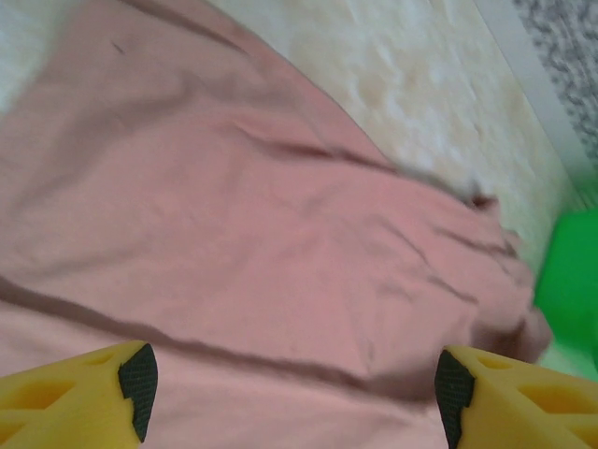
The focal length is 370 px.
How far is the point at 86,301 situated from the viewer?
0.736ft

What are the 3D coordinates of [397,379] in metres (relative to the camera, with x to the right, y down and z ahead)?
(0.109, 0.158, 0.382)

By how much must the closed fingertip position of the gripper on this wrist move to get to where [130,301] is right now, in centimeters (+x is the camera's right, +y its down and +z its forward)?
(-10.7, 1.4, 14.4)

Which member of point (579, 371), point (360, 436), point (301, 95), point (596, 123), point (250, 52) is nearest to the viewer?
point (250, 52)

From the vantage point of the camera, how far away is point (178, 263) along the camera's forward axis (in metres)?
0.254

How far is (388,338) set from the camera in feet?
1.219

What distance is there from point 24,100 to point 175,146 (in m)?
0.085

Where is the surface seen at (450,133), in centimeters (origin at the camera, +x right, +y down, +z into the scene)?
(17.9, -10.7, 41.4)

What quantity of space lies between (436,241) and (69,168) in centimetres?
35.4

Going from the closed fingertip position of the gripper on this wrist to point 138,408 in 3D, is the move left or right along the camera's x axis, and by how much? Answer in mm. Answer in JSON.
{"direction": "left", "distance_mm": 37}

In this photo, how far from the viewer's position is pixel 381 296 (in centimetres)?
36.4

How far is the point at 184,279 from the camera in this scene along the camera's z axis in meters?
0.257

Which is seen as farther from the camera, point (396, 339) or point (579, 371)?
point (579, 371)

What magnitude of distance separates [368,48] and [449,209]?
0.198 m

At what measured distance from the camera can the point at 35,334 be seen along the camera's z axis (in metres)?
0.211

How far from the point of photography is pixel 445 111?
0.407m

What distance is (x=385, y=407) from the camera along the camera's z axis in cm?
37.4

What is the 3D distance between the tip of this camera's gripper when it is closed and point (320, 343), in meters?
0.242

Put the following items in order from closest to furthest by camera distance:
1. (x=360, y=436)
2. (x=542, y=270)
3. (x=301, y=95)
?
(x=301, y=95), (x=360, y=436), (x=542, y=270)

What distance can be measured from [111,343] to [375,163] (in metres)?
0.265

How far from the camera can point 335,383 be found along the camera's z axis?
0.337m

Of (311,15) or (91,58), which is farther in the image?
(311,15)

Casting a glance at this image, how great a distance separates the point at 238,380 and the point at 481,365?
23.8cm

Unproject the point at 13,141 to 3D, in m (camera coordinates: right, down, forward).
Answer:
(-0.155, -0.048, 0.202)

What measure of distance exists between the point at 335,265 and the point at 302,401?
4.79 inches

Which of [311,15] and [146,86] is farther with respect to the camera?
[311,15]

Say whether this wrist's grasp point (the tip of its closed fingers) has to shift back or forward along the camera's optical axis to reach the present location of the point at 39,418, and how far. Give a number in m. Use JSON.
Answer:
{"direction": "back", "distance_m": 0.036}
